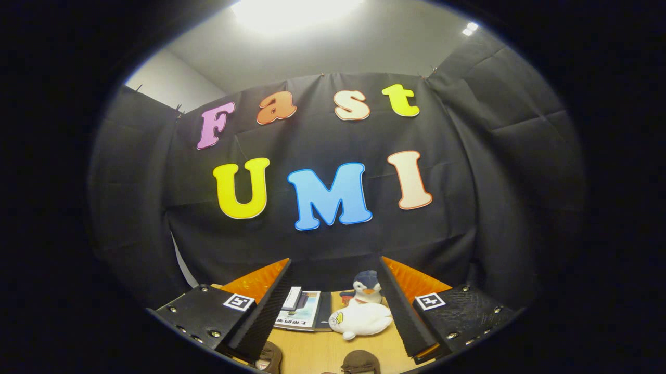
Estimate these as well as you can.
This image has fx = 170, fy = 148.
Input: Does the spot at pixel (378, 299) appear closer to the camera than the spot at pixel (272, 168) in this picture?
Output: yes
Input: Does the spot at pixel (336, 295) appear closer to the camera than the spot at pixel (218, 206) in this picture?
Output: yes
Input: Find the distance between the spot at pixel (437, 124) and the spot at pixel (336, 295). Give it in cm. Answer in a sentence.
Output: The vector from the spot at pixel (437, 124) to the spot at pixel (336, 295) has a length of 104.4 centimetres.
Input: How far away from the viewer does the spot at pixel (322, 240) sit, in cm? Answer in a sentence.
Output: The z-distance from the camera to the spot at pixel (322, 240) is 71.3 centimetres.
